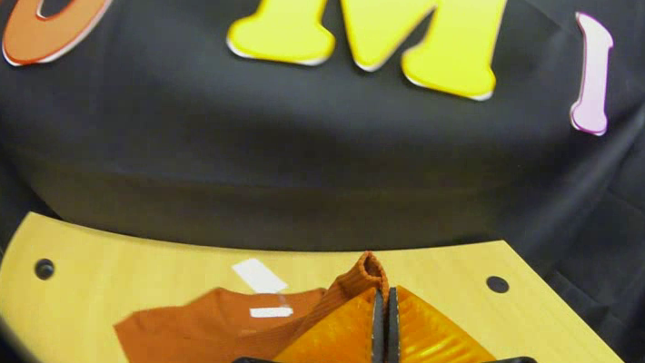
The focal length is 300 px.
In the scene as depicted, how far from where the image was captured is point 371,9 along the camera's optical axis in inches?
11.40

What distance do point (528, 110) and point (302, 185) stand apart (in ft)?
1.286

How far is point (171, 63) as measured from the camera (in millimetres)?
294

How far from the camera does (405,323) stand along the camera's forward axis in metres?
0.099

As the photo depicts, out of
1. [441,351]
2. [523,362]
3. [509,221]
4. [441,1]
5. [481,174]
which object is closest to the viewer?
[523,362]

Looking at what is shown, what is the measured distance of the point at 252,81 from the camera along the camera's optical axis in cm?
32.2

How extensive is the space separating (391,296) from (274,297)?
0.331 metres

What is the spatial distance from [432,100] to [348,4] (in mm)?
188

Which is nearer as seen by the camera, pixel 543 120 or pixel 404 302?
pixel 404 302

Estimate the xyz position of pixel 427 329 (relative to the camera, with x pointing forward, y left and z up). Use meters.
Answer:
(0.092, -0.036, -0.065)

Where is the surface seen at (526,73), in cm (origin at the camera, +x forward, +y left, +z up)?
(34.5, -31.2, 19.9)

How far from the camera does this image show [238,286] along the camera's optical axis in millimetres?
419

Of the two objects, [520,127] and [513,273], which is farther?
[513,273]

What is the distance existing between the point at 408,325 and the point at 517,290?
54.1 cm

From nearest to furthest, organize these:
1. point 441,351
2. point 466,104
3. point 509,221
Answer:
point 441,351 → point 466,104 → point 509,221

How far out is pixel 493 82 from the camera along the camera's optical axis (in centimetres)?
35.4

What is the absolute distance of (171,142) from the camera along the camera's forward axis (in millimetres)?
351

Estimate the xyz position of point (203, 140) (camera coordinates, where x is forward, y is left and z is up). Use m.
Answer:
(0.356, 0.157, 0.058)

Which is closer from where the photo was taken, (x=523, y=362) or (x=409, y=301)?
(x=523, y=362)

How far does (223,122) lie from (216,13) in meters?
0.153

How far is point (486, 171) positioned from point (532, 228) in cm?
33.8

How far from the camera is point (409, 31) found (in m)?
0.309

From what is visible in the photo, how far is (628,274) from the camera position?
17.68 inches
